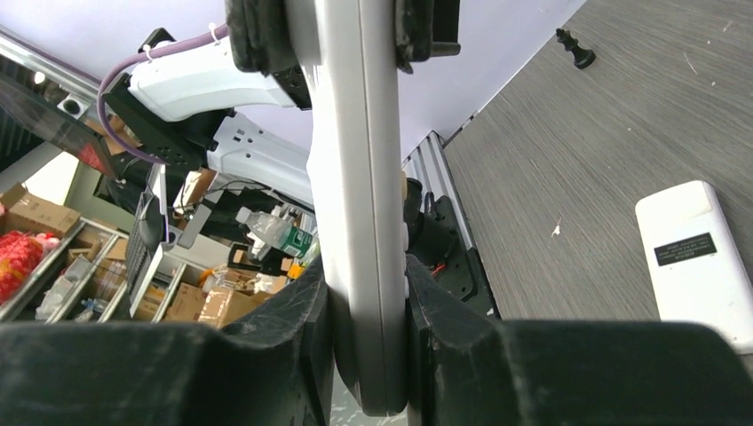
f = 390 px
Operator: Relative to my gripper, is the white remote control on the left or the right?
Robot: Right
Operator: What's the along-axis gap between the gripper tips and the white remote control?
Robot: Approx. 5.7 centimetres
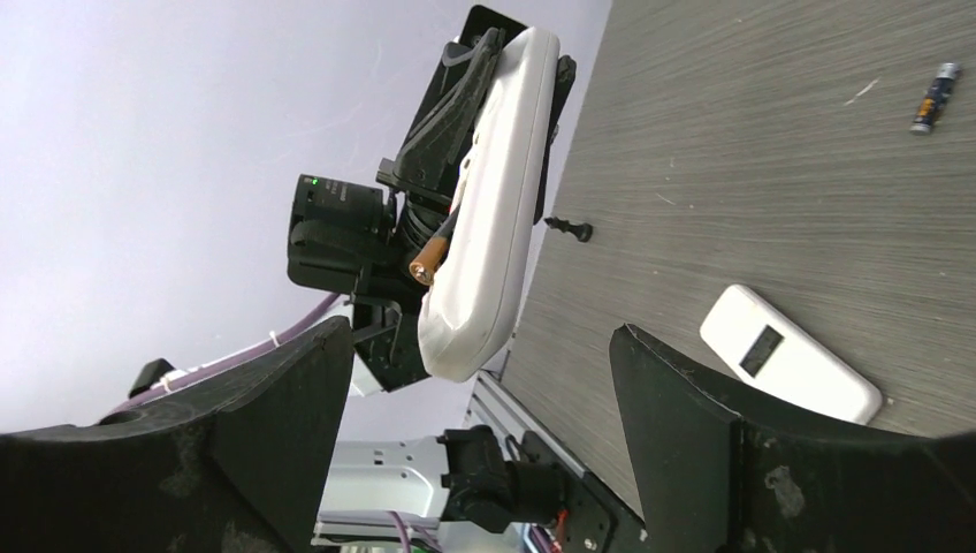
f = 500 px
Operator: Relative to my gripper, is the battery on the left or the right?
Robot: Right
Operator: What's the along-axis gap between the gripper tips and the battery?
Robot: Approx. 19.7 centimetres
